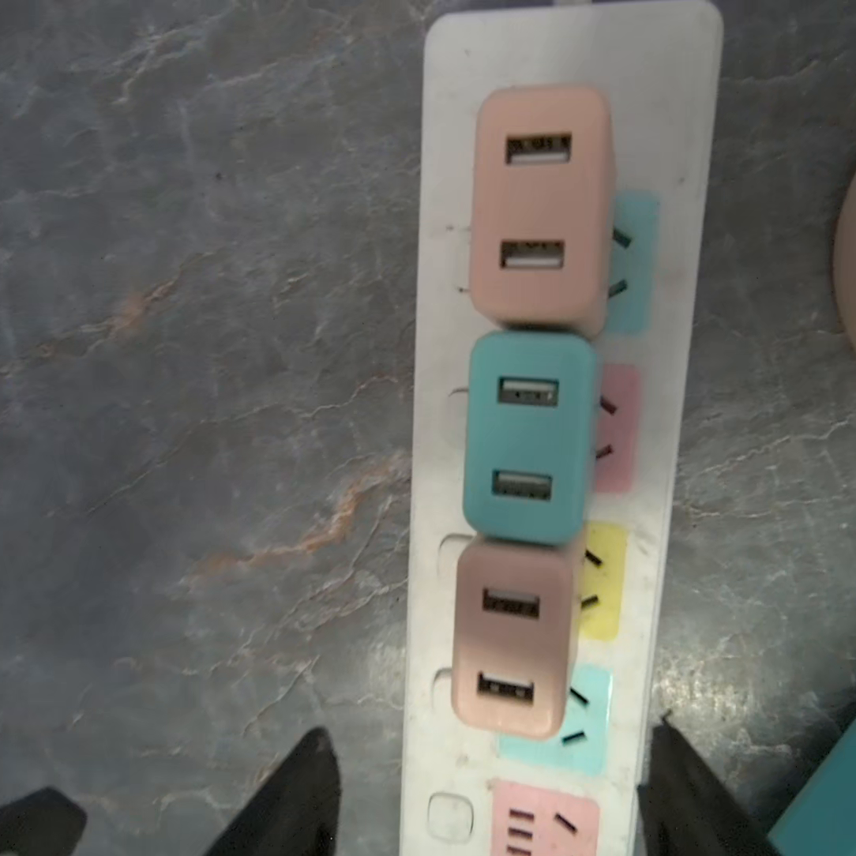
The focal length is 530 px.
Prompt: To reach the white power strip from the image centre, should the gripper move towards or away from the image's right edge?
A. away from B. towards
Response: B. towards

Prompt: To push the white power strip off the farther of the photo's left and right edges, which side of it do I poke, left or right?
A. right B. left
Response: A. right

